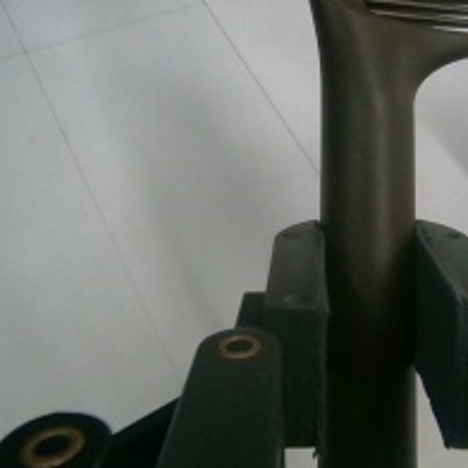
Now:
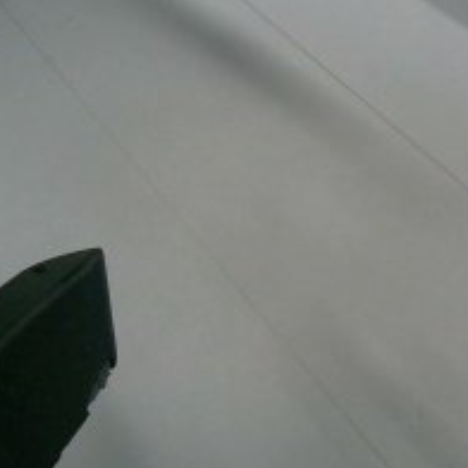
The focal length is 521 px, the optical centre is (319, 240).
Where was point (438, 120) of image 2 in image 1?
hidden
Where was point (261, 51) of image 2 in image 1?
[287, 180]
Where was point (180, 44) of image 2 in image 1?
[206, 151]
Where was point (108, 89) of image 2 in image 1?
[121, 185]
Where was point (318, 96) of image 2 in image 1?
hidden
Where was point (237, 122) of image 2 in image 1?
[248, 258]
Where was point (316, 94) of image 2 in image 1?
hidden
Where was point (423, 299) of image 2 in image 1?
out of view
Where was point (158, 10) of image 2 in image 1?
[191, 106]
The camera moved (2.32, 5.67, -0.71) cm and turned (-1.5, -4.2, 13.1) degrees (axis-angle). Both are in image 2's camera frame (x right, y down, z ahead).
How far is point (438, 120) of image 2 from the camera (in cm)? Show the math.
Same point in image 1: hidden, so can't triangulate
Estimated depth ≈ 21.7 cm
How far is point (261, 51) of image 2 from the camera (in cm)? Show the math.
Same point in image 1: (287, 180)
Lens distortion: small
With the camera's turn undone = (287, 180) rotated by (1.5, 4.2, -13.1) degrees = (311, 171)
Shift in y = 171 − 51 = 120 px
Pixels from centre = 171 − 240 = -69 px
Depth = (focal length × move down − pixels from centre × move ahead) / shift = (521 × 5.67 − (-69) × (-0.71)) / 120 = (2954.07 − 48.99) / 120 = 2905.08 / 120 = 24.2 cm
